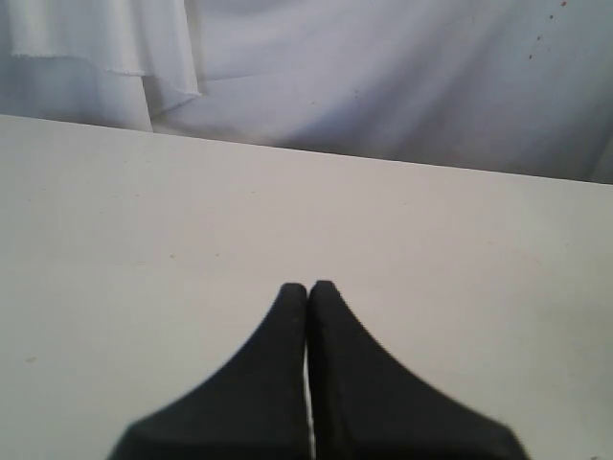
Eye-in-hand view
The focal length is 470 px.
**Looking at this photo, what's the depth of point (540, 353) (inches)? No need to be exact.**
about 15 in

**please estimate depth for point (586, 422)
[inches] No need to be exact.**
about 13 in

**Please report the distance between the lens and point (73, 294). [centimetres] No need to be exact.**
about 40 cm

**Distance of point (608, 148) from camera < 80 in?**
yes

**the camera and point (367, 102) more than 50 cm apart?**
yes

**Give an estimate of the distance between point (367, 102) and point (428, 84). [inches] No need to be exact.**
about 4 in

